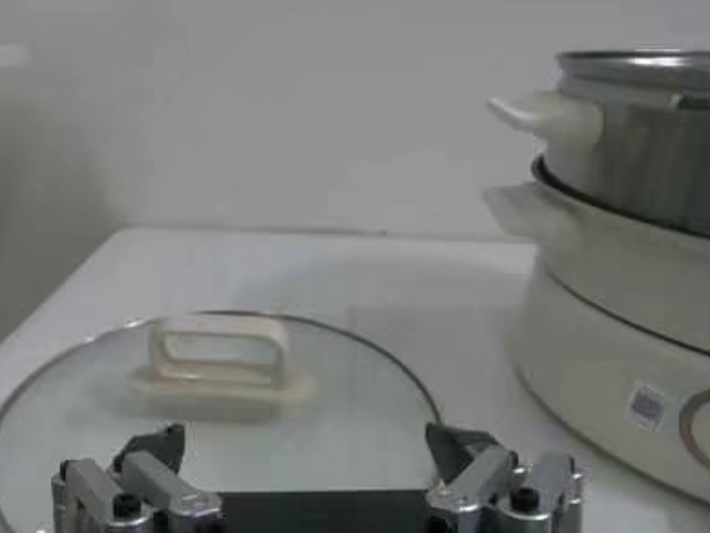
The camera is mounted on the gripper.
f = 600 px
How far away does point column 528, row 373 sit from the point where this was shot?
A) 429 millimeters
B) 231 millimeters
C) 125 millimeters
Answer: A)
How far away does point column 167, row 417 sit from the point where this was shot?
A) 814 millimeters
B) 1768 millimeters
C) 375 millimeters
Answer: C)
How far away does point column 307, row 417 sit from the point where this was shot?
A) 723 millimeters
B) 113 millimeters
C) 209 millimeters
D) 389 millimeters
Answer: D)
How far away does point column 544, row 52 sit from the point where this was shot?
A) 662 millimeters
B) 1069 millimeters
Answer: A)
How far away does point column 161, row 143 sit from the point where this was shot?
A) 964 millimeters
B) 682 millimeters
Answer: B)
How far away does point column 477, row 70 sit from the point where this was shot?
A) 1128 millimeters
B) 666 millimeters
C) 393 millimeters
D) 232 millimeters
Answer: B)
